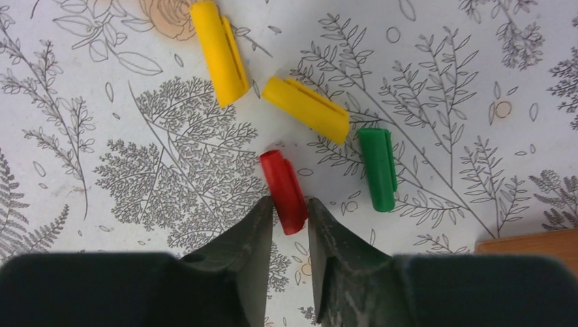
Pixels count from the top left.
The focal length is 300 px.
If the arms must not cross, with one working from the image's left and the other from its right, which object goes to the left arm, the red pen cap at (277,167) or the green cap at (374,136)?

the red pen cap

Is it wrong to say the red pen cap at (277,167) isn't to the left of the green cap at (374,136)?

yes

